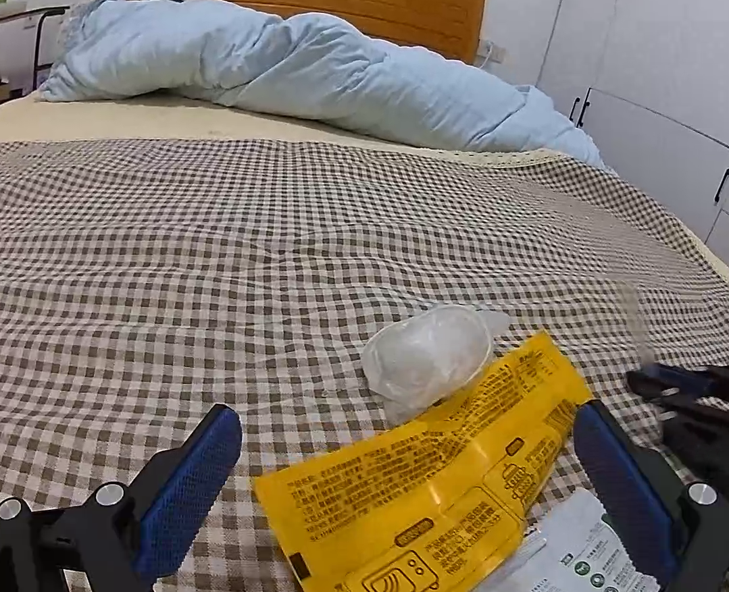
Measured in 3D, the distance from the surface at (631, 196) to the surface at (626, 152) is 935 mm.
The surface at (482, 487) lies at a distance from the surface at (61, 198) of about 480 mm.
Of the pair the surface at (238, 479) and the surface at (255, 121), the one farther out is the surface at (255, 121).
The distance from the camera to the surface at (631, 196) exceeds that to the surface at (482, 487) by 513 mm.
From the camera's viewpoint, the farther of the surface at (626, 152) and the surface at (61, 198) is the surface at (626, 152).
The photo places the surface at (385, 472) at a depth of 158 mm.
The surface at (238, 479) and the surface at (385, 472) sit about 68 mm from each other.
